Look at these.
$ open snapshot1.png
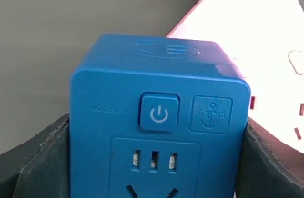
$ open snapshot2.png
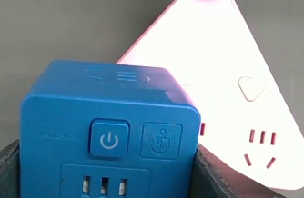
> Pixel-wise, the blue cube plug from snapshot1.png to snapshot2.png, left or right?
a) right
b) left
b
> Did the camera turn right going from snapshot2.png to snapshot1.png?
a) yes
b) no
b
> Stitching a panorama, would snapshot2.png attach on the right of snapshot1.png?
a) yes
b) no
a
